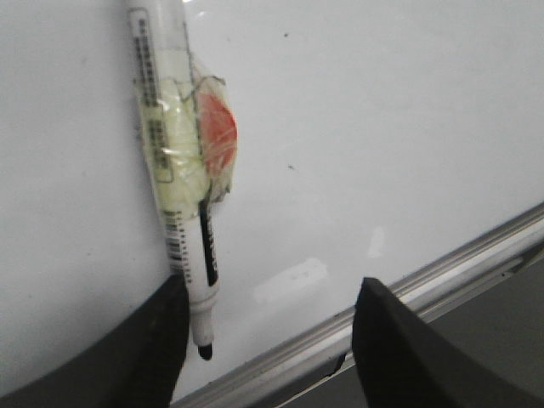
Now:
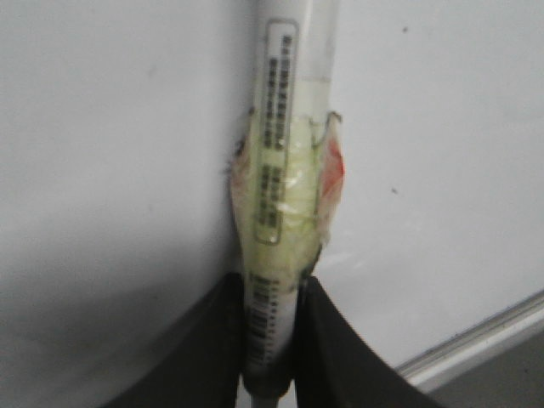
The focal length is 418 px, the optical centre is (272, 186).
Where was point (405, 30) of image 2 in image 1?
[286, 35]
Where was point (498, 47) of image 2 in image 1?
[365, 51]
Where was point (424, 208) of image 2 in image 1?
[318, 183]
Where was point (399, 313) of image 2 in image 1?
[306, 277]
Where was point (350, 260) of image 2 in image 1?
[257, 226]
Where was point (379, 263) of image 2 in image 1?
[283, 230]
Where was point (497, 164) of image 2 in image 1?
[377, 148]
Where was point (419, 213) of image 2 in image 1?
[314, 188]
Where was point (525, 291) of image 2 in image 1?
[419, 263]
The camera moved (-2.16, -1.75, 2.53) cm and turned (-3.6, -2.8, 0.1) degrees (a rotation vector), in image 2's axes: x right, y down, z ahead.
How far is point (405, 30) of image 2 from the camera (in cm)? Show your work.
In image 1: (286, 35)
Lens distortion: small
With the camera's turn undone = (286, 35) rotated by (3.6, 2.8, -0.1) degrees = (307, 4)
Disparity in x = 307 - 405 = -98 px
Pixels from centre = 307 - 272 = 35 px
Depth = (focal length * move right - pixels from centre * move ahead) / disparity = (418 * (-2.16) - 35 * 2.53) / (-98) = (-902.88 - 88.55) / (-98) = -991.43 / (-98) = 10.1 cm
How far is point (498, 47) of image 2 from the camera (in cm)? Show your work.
In image 1: (365, 51)
Lens distortion: small
With the camera's turn undone = (365, 51) rotated by (3.6, 2.8, -0.1) degrees = (389, 19)
Disparity in x = 389 - 498 = -109 px
Pixels from centre = 389 - 272 = 117 px
Depth = (focal length * move right - pixels from centre * move ahead) / disparity = (418 * (-2.16) - 117 * 2.53) / (-109) = (-902.88 - 296.01) / (-109) = -1198.89 / (-109) = 11.0 cm
